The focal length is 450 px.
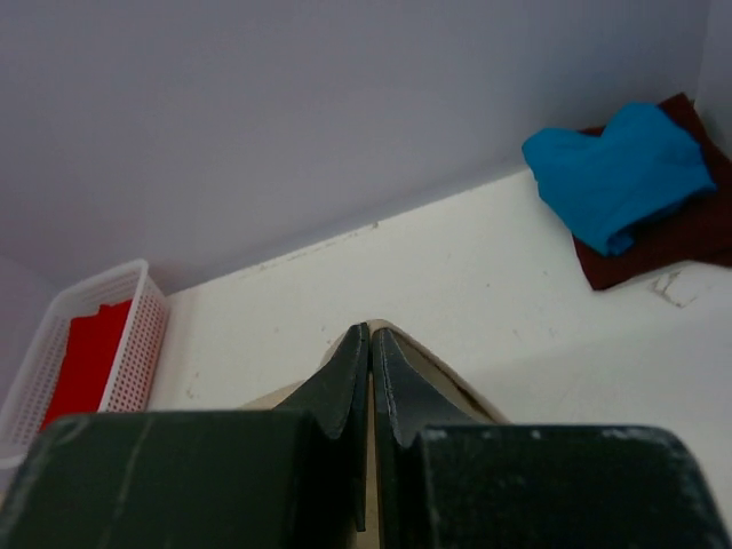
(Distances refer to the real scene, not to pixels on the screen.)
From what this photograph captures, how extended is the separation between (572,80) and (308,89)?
35.4cm

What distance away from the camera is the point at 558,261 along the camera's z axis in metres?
0.585

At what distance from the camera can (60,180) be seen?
0.696 metres

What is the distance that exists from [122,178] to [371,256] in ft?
1.339

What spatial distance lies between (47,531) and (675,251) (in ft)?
1.972

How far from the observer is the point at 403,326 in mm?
635

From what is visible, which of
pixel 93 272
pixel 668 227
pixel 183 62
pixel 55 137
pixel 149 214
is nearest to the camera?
pixel 668 227

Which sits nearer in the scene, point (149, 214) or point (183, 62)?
point (183, 62)

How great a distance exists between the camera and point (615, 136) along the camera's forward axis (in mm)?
554

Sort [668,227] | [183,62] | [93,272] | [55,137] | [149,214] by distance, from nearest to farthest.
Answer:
[668,227] → [183,62] → [55,137] → [149,214] → [93,272]

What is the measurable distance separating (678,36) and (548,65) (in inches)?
6.25

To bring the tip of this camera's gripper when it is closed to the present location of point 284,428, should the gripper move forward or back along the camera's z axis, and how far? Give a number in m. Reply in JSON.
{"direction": "back", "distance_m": 0.116}

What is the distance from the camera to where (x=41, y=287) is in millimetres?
904

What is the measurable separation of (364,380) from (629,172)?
0.528 m

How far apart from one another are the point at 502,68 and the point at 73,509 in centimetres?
65.0

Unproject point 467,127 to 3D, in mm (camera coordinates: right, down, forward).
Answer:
(133, -223, 648)

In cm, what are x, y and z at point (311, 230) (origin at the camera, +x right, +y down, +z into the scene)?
(-11.4, -9.2, 80.8)

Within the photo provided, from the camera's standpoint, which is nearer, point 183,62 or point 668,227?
point 668,227

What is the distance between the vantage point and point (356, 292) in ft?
2.315

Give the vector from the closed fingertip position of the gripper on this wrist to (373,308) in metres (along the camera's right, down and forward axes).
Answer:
(-0.001, 0.022, 0.525)

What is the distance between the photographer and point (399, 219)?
750 millimetres

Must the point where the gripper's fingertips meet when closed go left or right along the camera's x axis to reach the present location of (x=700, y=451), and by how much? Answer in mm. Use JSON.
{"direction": "right", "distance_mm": 307}

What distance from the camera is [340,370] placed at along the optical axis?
10.1cm

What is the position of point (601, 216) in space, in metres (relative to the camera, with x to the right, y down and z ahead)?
(0.259, -0.075, 0.514)

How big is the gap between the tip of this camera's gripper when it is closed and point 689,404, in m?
0.439

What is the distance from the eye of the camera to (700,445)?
0.419 meters

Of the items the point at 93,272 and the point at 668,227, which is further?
the point at 93,272
